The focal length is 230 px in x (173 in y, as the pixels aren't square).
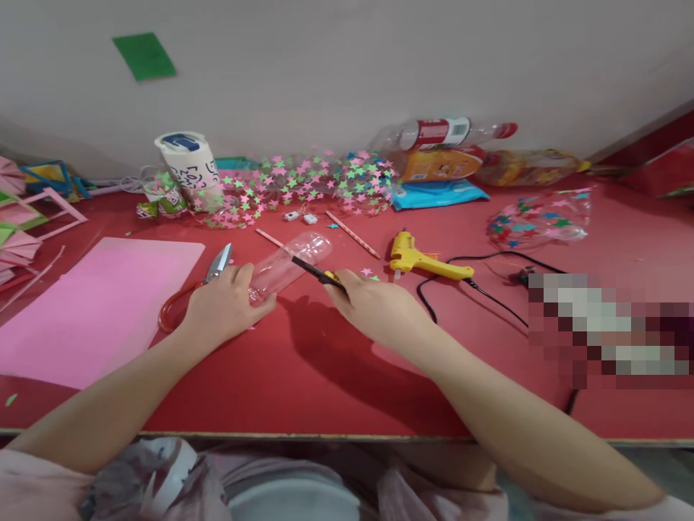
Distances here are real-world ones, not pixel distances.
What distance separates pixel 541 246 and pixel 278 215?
465mm

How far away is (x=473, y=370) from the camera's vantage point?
23.6 cm

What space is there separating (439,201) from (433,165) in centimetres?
9.4

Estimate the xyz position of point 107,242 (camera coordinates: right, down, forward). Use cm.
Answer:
(-46.0, -4.8, 32.9)

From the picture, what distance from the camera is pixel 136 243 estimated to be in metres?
0.34

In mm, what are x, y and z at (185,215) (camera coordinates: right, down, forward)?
(-338, -127, 409)

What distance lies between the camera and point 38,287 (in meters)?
0.24

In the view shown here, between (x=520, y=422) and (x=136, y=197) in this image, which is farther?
(x=136, y=197)

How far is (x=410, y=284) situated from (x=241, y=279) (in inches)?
9.97

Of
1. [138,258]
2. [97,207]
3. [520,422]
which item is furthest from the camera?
[97,207]

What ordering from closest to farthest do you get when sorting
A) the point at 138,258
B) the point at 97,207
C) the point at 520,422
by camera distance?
the point at 520,422, the point at 138,258, the point at 97,207

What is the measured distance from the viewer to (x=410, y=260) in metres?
0.41

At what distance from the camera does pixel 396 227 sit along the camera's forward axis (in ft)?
1.63

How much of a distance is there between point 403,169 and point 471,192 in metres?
0.16

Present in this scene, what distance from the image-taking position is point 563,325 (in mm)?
442

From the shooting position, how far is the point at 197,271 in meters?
0.33

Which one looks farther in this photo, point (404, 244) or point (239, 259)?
point (404, 244)

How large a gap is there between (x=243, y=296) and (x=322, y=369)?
0.502ft

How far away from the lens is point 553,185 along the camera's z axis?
2.230 feet

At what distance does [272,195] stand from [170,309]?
1.255ft

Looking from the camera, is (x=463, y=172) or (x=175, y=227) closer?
(x=175, y=227)

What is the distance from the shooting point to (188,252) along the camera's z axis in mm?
354

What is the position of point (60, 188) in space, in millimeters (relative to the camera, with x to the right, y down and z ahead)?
(-591, -205, 318)
